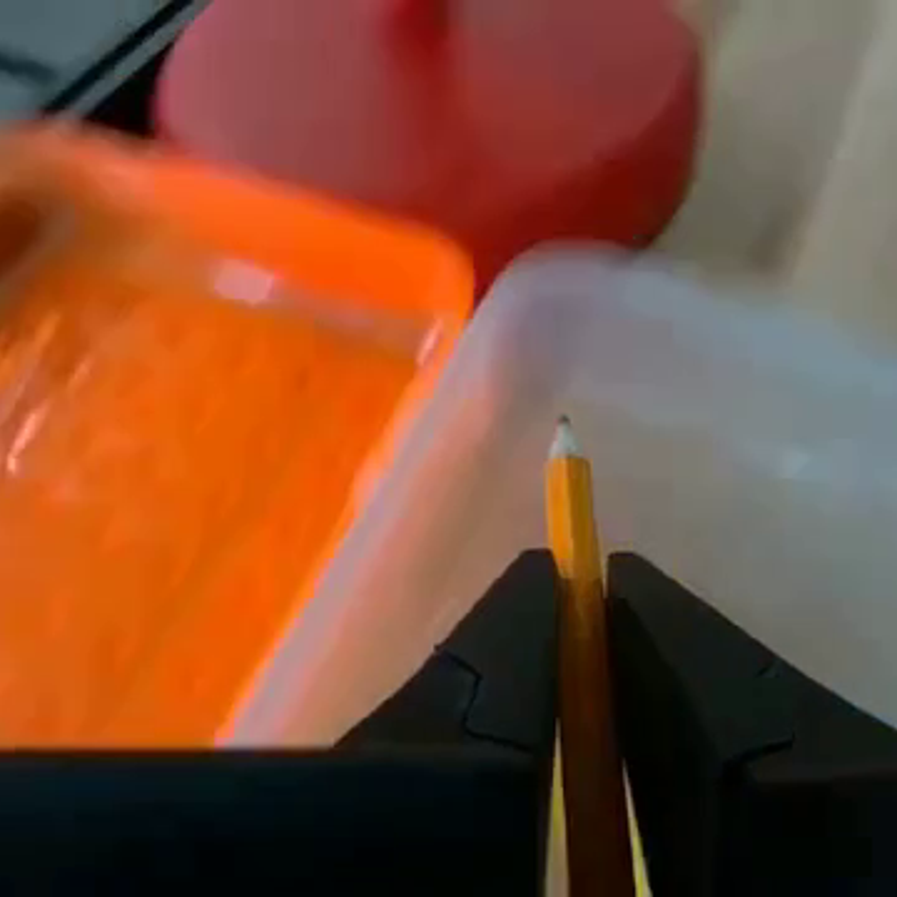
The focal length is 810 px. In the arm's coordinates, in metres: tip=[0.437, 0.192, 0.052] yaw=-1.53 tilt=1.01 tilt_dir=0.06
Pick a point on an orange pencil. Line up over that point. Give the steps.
Orange pencil: at (576, 586)
Going straight down, the gripper lands at: (585, 706)
Error right in the picture ≈ -0.003 m
Error up in the picture ≈ -0.005 m (measured in the arm's xy plane; from this camera angle, the point appears above the landing spot)
Picture right, in the arm's axes = (cos(yaw), sin(yaw)) = (cos(-1.53), sin(-1.53)) = (0.041, -0.999)
Picture up, in the arm's axes = (-sin(yaw), cos(yaw)) = (0.999, 0.041)
Move = error right · picture right + error up · picture up = -0.003 · (0.041, -0.999) + (-0.005) · (0.999, 0.041) = (-0.005, 0.003) m
Goal = tip + move = (0.437, 0.192) + (-0.005, 0.003) = (0.432, 0.195) m
Length of the move = √((-0.005)² + 0.003²) = 0.006 m
Lined up before the move (within 0.02 m)? 0.006 < 0.02, so yes
